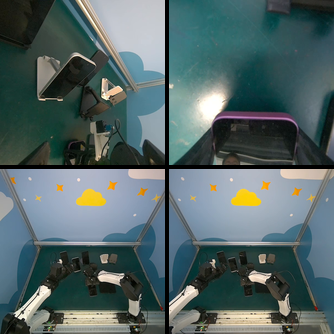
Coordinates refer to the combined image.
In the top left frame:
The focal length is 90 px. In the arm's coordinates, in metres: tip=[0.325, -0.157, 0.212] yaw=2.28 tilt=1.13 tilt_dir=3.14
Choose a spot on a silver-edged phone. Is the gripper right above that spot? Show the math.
Silver-edged phone: at (66, 79)
Where the gripper would land: (22, 132)
Error right in the image ≈ 0.033 m
Error up in the image ≈ 0.103 m
Image right, in the arm's axes = (cos(yaw), sin(yaw)) = (cos(2.28), sin(2.28)) = (-0.651, 0.759)
Image up, in the arm's axes = (-sin(yaw), cos(yaw)) = (-0.759, -0.651)
Move = error right * image right + error up * image up = 0.033 * (-0.651, 0.759) + 0.103 * (-0.759, -0.651) = (-0.100, -0.042) m
Target = tip + move = (0.325, -0.157) + (-0.100, -0.042) = (0.225, -0.199) m
Length of the move = sqrt((-0.100)^2 + (-0.042)^2) = 0.108 m
Lined up (within 0.02 m)? 0.108 >= 0.02, so no
